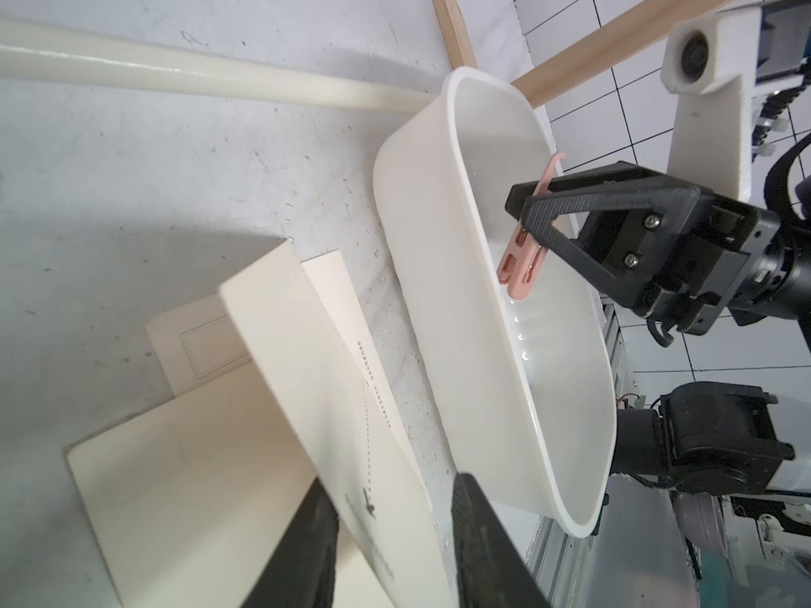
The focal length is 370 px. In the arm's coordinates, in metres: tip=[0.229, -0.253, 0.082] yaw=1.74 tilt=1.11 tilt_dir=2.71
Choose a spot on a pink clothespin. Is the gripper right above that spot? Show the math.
Pink clothespin: at (521, 260)
Going straight down, the gripper lands at: (253, 472)
Gap right in the image ≈ 0.123 m
Gap up in the image ≈ 0.101 m
Image right, in the arm's axes = (cos(yaw), sin(yaw)) = (cos(1.74), sin(1.74)) = (-0.168, 0.986)
Image up, in the arm's axes = (-sin(yaw), cos(yaw)) = (-0.986, -0.168)
Move = gap right × image right + gap up × image up = 0.123 × (-0.168, 0.986) + 0.101 × (-0.986, -0.168) = (-0.120, 0.104) m
Target = tip + move = (0.229, -0.253) + (-0.120, 0.104) = (0.109, -0.149) m
Distance to move = √((-0.120)² + 0.104²) = 0.159 m
Lined up (within 0.02 m)? 0.159 ≥ 0.02, so no
